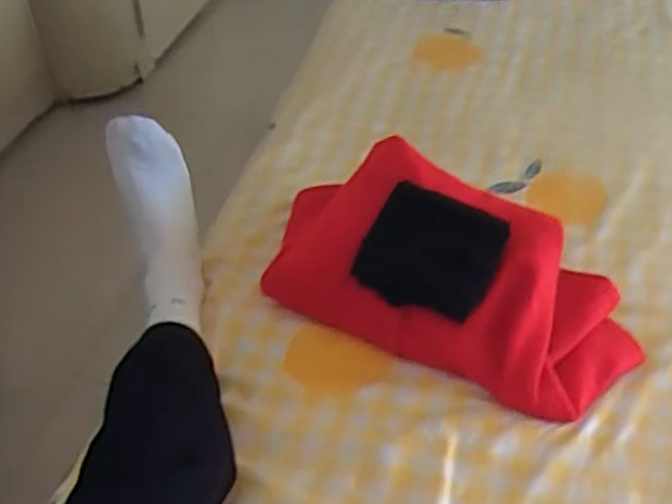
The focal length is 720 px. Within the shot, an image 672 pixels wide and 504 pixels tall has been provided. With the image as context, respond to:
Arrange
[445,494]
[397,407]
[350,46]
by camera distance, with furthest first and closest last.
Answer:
[350,46]
[397,407]
[445,494]

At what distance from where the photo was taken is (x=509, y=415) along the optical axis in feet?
2.217

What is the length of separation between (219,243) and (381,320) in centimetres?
25.3

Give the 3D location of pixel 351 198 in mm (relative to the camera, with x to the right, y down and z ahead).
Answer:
(16, -57, 760)

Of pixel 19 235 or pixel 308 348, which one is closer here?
pixel 308 348

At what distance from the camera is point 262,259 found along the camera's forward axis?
0.818 metres

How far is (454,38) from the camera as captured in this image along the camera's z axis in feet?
3.666

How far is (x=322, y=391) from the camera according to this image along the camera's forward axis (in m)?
0.706

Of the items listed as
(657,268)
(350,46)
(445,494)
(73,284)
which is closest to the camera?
(445,494)

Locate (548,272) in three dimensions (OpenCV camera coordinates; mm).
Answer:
(201, 19, 685)

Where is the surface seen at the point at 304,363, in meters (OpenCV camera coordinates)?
(-0.031, 0.112, 0.726)

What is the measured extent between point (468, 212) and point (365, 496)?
0.289 meters

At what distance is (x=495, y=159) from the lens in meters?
0.931

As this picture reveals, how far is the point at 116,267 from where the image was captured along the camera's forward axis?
1.264 metres

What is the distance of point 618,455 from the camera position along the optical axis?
2.126 ft

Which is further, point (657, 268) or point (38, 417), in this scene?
point (38, 417)

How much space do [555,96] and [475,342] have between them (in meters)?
0.541

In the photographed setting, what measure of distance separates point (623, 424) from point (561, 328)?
0.338 ft

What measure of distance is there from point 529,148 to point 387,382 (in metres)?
0.434

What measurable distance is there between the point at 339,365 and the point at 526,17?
2.504 feet

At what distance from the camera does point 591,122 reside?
1.021 m

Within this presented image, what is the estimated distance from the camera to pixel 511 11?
124.3 cm

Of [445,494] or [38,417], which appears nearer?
[445,494]
